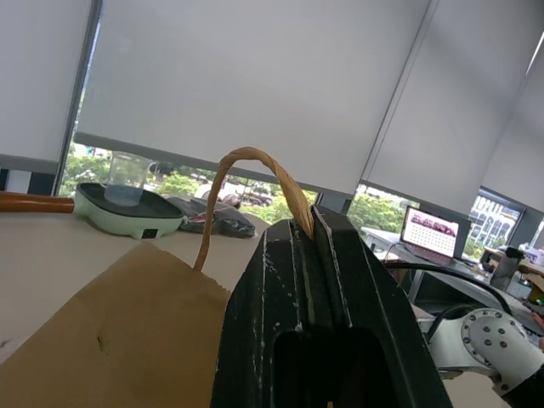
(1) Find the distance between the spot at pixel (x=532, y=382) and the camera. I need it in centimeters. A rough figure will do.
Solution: About 27 cm
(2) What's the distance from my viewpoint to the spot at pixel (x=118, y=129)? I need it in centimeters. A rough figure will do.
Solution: About 81 cm
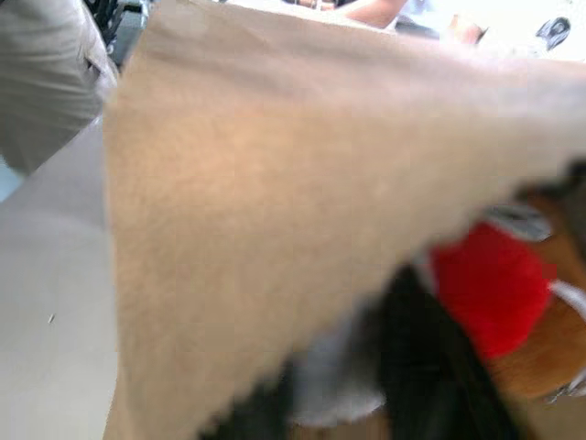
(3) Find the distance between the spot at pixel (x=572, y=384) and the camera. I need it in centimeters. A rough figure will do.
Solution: About 11 cm
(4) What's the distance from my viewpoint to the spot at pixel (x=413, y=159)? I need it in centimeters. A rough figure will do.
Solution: About 8 cm
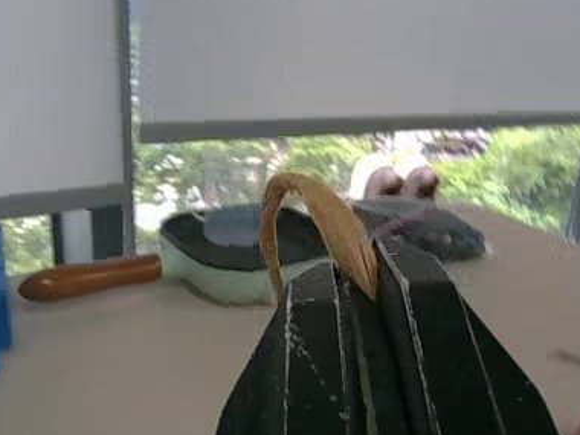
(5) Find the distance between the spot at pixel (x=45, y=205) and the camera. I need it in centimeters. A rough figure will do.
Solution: About 73 cm
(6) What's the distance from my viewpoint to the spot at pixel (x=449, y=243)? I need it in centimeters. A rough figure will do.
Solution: About 68 cm
